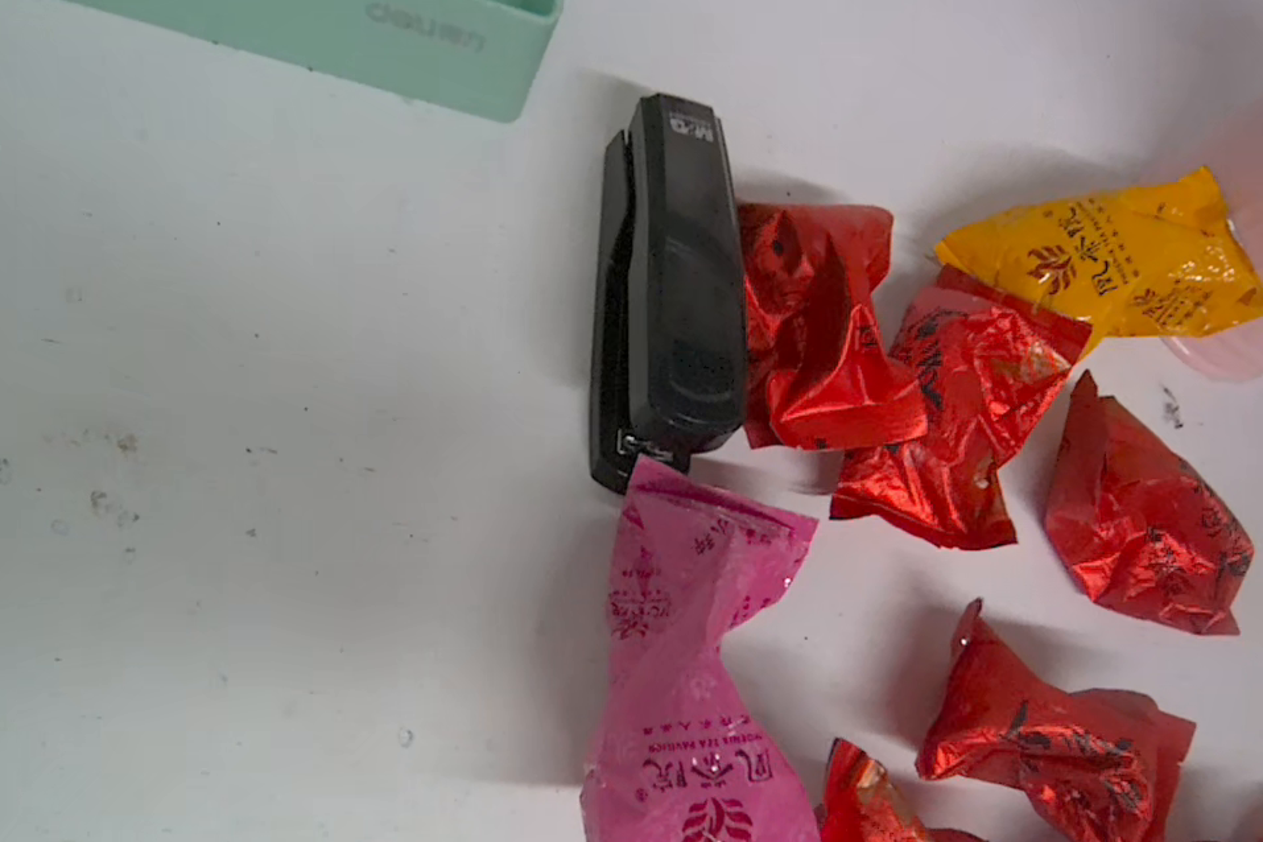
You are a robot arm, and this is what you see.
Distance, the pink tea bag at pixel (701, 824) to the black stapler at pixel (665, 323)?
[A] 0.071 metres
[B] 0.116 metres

B

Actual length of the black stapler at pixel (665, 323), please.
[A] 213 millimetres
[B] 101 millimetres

B

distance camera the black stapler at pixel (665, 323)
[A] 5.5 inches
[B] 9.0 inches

B

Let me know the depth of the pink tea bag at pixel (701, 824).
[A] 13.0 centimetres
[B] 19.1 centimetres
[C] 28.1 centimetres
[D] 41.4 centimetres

B

